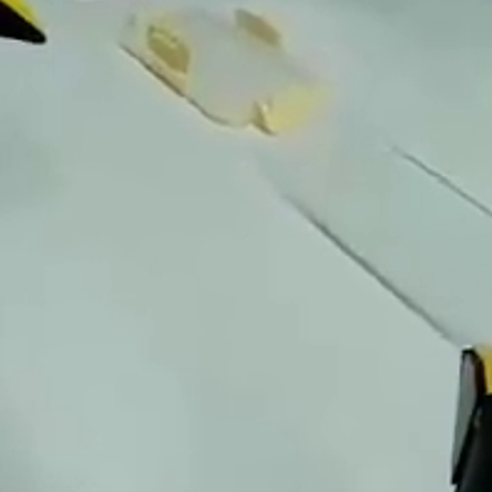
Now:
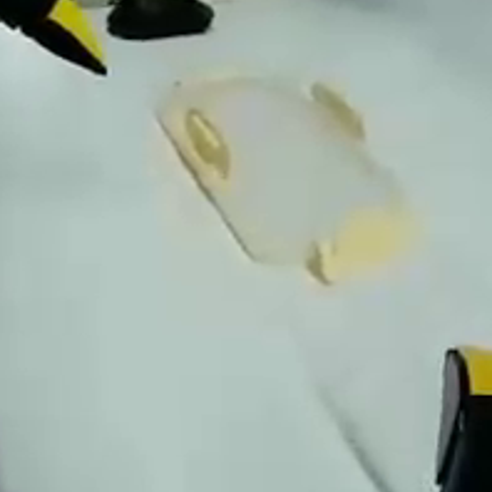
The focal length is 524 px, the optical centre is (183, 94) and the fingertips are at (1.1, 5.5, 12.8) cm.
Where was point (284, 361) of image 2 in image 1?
[253, 177]
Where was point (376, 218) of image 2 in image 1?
[301, 95]
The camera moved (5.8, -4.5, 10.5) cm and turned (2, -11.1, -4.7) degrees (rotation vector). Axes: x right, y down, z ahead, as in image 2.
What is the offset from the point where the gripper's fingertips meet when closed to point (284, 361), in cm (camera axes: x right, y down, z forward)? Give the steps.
Same point in image 1: (253, 177)
Lens distortion: too large to triangulate
Estimated depth ≈ 20.1 cm
Right of the camera ≈ 4.3 cm
Down from the camera ≈ 11.5 cm
From the fingertips = (right, down, depth) − fingertips = (4.3, 11.5, 20.1) − (1.1, 5.5, 12.8) = (3.2, 6.0, 7.3) cm
Is that point where the fingertips would close? no
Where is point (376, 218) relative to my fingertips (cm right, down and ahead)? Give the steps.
Same point in image 1: (301, 95)
Lens distortion: too large to triangulate
Estimated depth ≈ 27.5 cm
Right of the camera ≈ 10.8 cm
Down from the camera ≈ 7.0 cm
From the fingertips = (right, down, depth) − fingertips = (10.8, 7.0, 27.5) − (1.1, 5.5, 12.8) = (9.7, 1.5, 14.7) cm
Is that point where the fingertips would close? no
